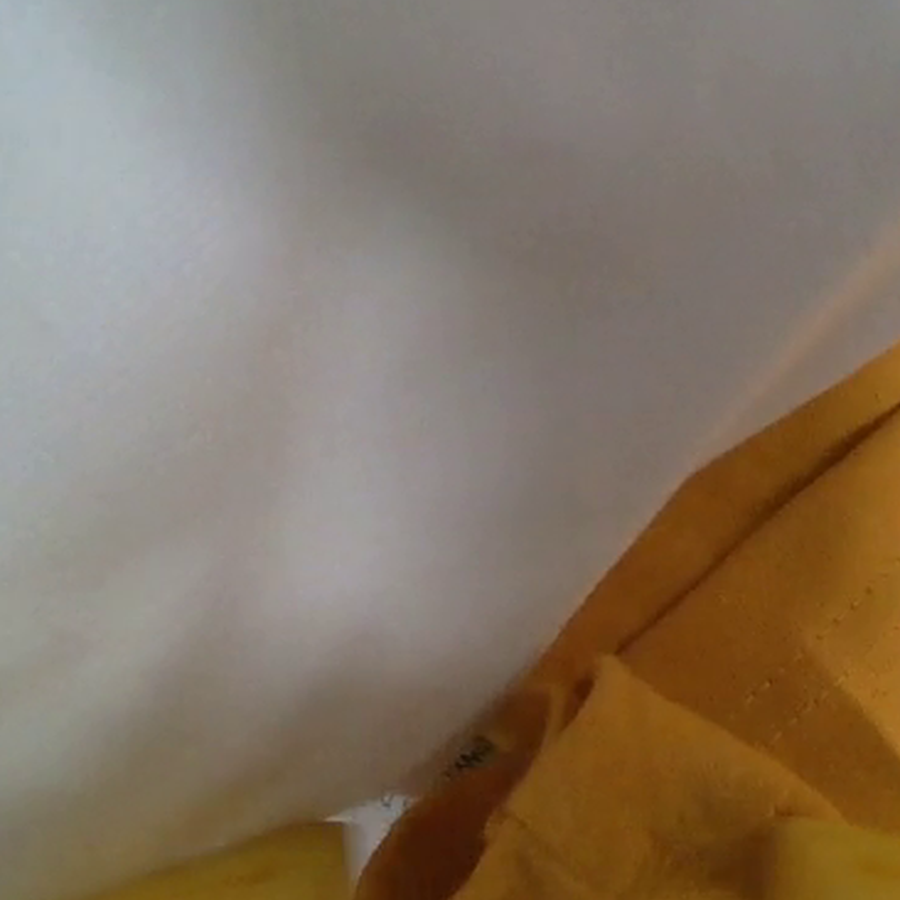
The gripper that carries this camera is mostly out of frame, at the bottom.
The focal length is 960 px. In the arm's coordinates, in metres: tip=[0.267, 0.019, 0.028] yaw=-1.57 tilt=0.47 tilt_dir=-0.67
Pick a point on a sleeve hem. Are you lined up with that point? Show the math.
Sleeve hem: pixel (662, 856)
Going straight down, the gripper lands at: (559, 855)
Error right in the picture ≈ 0.011 m
Error up in the picture ≈ -0.002 m
Picture right, in the arm's axes = (cos(yaw), sin(yaw)) = (cos(-1.57), sin(-1.57)) = (0.001, -1.000)
Picture up, in the arm's axes = (-sin(yaw), cos(yaw)) = (1.000, 0.001)
Move = error right × picture right + error up × picture up = 0.011 × (0.001, -1.000) + (-0.002) × (1.000, 0.001) = (-0.002, -0.011) m
New position = tip + move = (0.267, 0.019) + (-0.002, -0.011) = (0.265, 0.008) m
Distance to move = √((-0.002)² + (-0.011)²) = 0.011 m
Lined up (within 0.02 m)? 0.011 < 0.02, so yes
